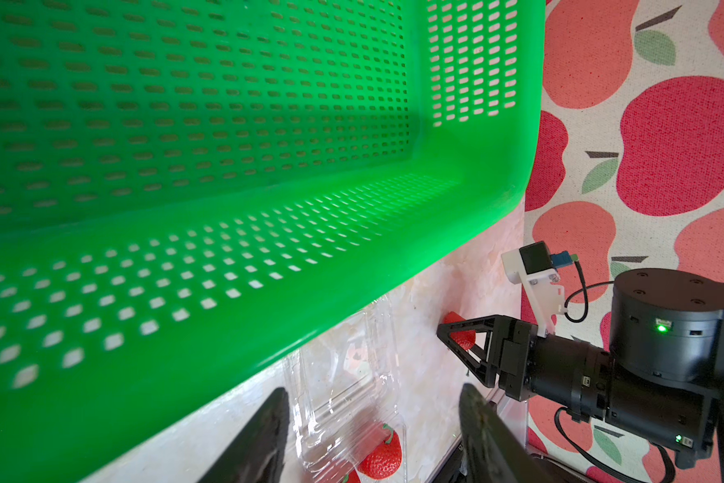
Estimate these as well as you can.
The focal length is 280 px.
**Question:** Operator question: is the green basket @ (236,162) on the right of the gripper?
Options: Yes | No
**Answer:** No

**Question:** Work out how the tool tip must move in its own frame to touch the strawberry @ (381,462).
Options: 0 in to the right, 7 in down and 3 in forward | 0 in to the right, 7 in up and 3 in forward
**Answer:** 0 in to the right, 7 in down and 3 in forward

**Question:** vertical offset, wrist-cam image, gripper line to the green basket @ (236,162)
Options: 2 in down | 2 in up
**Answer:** 2 in up

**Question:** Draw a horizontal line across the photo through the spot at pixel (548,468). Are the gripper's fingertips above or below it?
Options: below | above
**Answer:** above

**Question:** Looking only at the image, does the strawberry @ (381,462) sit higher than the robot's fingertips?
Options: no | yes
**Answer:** no

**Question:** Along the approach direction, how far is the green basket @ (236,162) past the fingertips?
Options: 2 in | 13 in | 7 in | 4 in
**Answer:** 4 in

